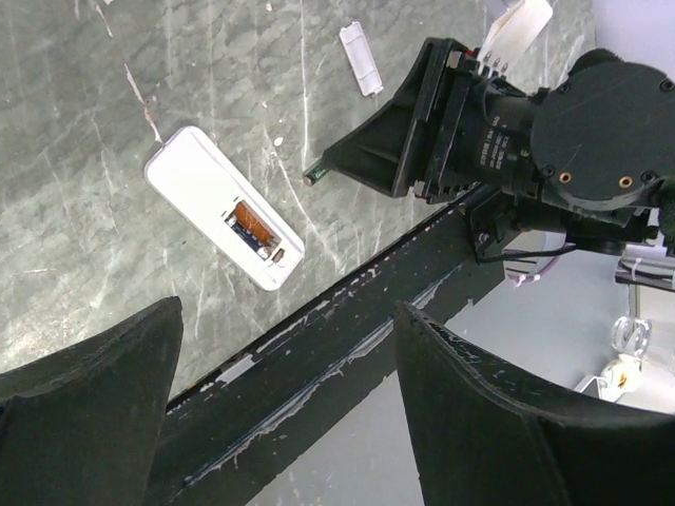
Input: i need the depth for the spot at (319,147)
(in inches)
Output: Approximately 14.6 in.
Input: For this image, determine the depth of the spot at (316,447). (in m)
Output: Around 0.417 m.
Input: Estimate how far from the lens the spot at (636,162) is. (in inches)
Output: Roughly 7.5 in from the viewpoint.
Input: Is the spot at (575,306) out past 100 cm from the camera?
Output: no
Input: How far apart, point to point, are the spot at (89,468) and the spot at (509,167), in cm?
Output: 26.5 cm or so.
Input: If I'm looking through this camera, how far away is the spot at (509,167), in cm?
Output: About 28.0 cm from the camera.
